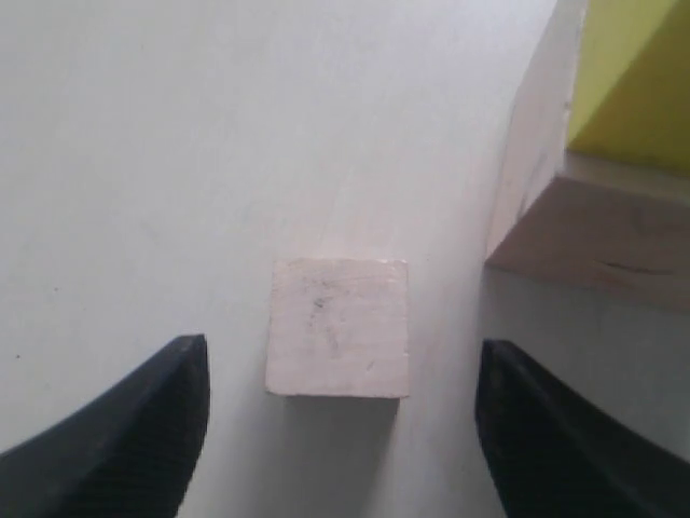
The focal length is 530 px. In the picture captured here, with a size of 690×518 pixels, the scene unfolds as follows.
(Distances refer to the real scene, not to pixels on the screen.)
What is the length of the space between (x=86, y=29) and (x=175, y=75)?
5.0 centimetres

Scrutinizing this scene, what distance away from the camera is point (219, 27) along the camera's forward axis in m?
0.237

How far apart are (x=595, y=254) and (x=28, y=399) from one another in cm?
19.4

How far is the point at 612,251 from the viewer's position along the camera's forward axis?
15.0 cm

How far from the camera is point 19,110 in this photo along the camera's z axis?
0.228 m

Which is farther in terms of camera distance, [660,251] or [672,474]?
[660,251]

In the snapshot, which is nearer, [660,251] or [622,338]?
[660,251]

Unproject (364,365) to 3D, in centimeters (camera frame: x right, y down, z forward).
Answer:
(0.6, 3.6, 14.7)

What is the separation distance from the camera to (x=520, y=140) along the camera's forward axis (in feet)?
0.575

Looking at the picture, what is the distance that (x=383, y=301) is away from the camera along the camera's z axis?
153 millimetres

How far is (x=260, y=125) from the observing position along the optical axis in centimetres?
21.9

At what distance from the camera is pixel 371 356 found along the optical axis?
0.148m

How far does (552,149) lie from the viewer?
0.126 metres

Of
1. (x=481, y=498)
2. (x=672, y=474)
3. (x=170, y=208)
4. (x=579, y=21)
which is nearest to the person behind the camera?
(x=672, y=474)

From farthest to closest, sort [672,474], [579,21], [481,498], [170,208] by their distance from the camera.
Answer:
[170,208] → [481,498] → [579,21] → [672,474]

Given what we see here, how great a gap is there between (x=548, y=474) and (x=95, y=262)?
0.176 meters

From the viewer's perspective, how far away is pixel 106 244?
8.12 inches

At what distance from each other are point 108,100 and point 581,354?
211mm

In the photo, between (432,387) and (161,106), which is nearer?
(432,387)

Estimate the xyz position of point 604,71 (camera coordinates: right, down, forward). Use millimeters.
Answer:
(50, -31, 103)

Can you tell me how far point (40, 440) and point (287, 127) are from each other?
162mm

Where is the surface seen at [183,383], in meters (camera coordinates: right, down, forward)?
(-0.030, 0.028, 0.101)

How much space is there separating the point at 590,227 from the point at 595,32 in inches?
1.92
